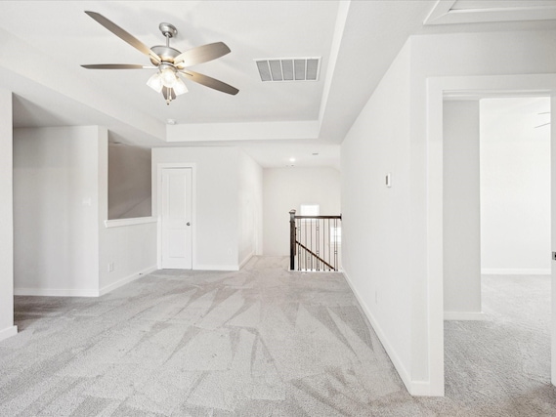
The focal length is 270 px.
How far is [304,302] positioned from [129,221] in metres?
3.25

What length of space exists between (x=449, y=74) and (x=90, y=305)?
4.52 meters

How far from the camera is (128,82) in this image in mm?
3153

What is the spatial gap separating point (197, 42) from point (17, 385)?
300 centimetres

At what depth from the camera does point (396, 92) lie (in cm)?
207

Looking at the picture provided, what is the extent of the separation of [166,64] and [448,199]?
311cm

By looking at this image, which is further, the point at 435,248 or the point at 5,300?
the point at 5,300

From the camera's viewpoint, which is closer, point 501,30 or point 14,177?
point 501,30

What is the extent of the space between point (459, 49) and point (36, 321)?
4.71 meters

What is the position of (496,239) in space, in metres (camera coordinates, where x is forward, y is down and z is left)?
(4.97, 0.59, -4.11)

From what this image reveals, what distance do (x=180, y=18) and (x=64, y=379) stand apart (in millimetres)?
2825

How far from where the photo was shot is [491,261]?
16.3 ft

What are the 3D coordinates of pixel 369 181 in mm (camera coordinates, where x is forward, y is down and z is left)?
(2922, -299, -1007)

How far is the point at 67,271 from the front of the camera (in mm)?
3936

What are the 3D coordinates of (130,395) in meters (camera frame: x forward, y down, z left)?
(1.81, 1.25, 0.99)

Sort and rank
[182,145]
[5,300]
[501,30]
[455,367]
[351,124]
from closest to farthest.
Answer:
[501,30]
[455,367]
[5,300]
[351,124]
[182,145]

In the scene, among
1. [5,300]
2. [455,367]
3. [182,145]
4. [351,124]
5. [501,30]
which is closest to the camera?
[501,30]

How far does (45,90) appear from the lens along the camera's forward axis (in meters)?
2.70

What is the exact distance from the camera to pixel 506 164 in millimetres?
5021

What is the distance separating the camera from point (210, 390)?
1850 millimetres

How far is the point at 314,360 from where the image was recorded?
85.4 inches

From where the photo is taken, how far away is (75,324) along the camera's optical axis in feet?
9.59

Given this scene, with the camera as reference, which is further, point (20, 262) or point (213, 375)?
point (20, 262)
